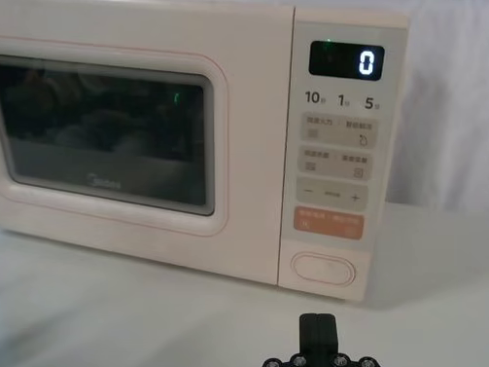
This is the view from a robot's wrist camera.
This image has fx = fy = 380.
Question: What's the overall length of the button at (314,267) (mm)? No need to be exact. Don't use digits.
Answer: fifty-eight millimetres

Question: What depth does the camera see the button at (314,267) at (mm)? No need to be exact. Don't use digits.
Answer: three hundred forty-one millimetres

